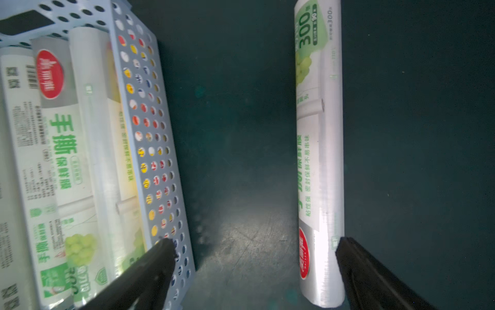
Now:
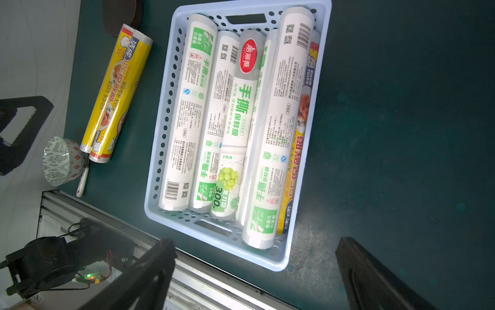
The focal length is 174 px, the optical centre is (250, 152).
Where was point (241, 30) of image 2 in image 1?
[31, 41]
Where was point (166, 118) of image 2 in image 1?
out of view
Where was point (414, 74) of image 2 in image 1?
[261, 44]
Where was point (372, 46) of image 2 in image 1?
[211, 24]
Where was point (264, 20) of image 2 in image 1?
[48, 20]
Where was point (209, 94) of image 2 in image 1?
[11, 144]
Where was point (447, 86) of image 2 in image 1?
[293, 48]
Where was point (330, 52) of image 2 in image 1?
[170, 43]
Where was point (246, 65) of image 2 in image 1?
[49, 87]
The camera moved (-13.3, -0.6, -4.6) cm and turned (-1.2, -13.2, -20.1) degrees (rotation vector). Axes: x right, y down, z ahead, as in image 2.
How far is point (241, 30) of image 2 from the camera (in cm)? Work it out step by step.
Match in image 1: (31, 41)
Lens distortion: small, but non-square pixels can throw off triangulation
Depth by eye ~ 29.6 cm
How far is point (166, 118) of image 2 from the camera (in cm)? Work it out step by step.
Match in image 1: out of view, so can't triangulate
Depth by eye ~ 31.1 cm
